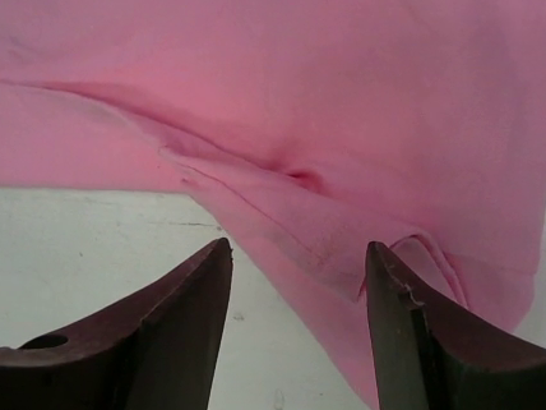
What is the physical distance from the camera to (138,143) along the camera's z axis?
247 millimetres

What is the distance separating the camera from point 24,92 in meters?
0.262

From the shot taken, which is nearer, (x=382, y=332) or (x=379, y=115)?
(x=382, y=332)

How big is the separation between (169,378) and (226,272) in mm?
55

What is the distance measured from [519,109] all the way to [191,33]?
0.454ft

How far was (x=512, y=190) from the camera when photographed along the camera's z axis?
189 mm

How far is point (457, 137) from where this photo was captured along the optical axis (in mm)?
190

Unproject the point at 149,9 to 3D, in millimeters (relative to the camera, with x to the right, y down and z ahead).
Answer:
(-54, -85, 222)

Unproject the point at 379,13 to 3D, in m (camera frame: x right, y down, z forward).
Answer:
(0.041, -0.073, 0.187)

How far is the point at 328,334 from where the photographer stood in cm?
23.3

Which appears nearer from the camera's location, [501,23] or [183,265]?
[183,265]

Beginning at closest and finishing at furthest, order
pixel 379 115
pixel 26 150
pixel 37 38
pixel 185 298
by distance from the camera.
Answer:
pixel 185 298 → pixel 379 115 → pixel 37 38 → pixel 26 150

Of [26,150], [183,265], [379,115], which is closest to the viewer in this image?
[183,265]

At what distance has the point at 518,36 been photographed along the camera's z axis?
0.171 metres

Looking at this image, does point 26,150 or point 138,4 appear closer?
point 138,4

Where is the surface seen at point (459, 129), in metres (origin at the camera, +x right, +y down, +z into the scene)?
(0.073, -0.029, 0.189)

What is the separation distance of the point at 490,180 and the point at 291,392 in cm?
15.0

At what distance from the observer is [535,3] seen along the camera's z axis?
0.166 m

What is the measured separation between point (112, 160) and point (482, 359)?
0.224 m

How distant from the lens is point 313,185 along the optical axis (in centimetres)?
21.8

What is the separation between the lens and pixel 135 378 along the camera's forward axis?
0.244 feet

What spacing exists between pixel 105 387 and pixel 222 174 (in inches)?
6.28

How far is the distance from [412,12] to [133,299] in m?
0.146
